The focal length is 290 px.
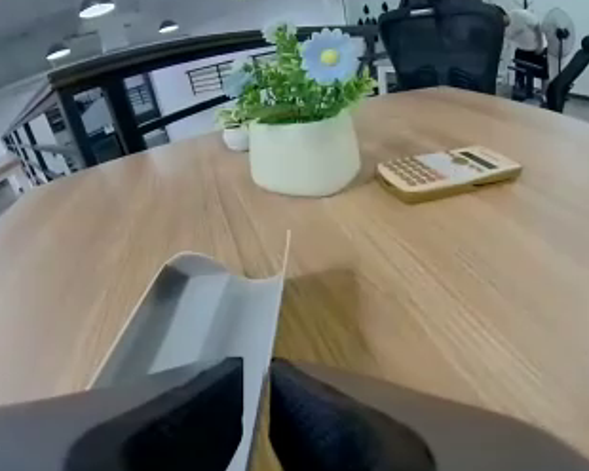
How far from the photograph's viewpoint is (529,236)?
19.8cm

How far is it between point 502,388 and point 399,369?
5.2 cm

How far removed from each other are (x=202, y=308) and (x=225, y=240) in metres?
0.08

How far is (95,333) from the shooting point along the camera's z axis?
176 millimetres

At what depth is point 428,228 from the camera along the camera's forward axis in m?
0.23

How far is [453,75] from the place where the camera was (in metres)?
0.93

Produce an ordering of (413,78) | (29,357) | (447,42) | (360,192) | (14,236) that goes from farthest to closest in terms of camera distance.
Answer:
1. (413,78)
2. (447,42)
3. (14,236)
4. (360,192)
5. (29,357)

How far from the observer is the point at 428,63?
0.97 m

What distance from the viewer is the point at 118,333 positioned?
0.17m

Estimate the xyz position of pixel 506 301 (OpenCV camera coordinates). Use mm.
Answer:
(130, 41, 156)

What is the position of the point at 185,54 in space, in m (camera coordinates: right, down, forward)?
(-0.356, -0.609, 0.809)

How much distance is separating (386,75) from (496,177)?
1885 millimetres

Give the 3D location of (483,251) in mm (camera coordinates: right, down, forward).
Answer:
(139, 13, 195)

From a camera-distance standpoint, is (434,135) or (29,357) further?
(434,135)

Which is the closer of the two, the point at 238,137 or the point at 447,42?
the point at 238,137

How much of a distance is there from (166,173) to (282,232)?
0.29m

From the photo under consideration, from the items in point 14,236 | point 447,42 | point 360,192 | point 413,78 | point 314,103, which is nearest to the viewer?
point 314,103

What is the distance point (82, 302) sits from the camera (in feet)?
0.67

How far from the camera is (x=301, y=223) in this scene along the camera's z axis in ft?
0.85

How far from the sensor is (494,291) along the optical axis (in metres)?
0.16

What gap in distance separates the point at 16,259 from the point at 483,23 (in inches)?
50.21

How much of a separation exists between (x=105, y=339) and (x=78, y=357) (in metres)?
0.02

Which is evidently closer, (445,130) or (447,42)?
(445,130)
